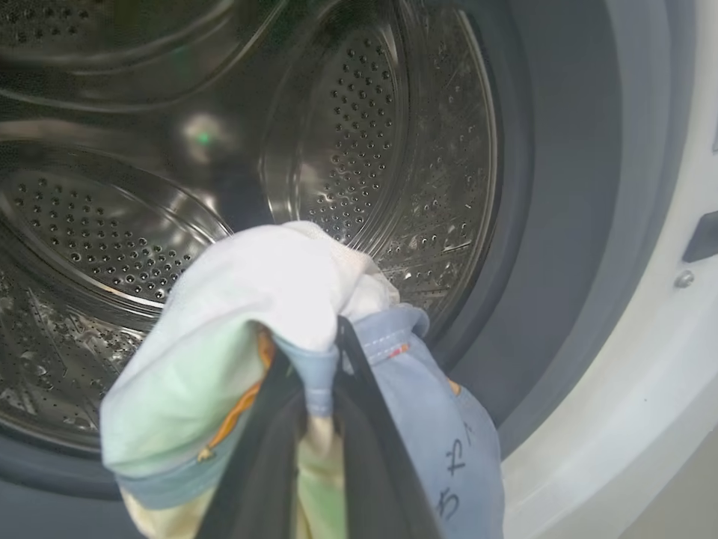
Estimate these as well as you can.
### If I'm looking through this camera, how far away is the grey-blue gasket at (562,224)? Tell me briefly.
The grey-blue gasket at (562,224) sits 0.157 metres from the camera.

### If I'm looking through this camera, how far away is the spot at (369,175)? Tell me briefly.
The spot at (369,175) sits 0.485 metres from the camera.

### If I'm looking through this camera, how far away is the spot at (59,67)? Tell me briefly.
The spot at (59,67) sits 0.306 metres from the camera.

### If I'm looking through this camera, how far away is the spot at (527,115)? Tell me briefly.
The spot at (527,115) sits 0.152 metres from the camera.

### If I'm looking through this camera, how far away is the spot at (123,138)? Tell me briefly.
The spot at (123,138) sits 0.360 metres from the camera.

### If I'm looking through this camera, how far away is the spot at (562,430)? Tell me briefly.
The spot at (562,430) sits 0.205 metres from the camera.

